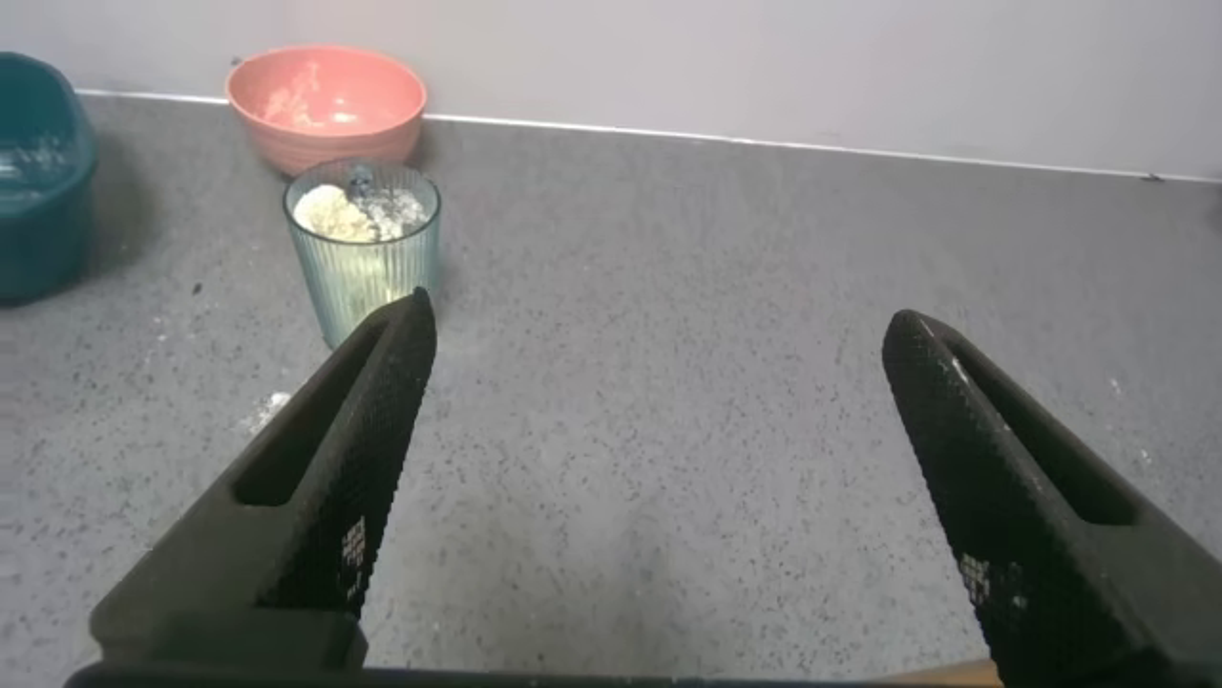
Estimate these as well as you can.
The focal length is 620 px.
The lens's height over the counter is 325 millimetres.
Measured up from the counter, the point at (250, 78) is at 65 millimetres.
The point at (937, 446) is 254 millimetres above the counter.
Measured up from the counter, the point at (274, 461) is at 252 millimetres.
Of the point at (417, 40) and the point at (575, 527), the point at (417, 40) is higher.
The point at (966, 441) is 261 millimetres above the counter.
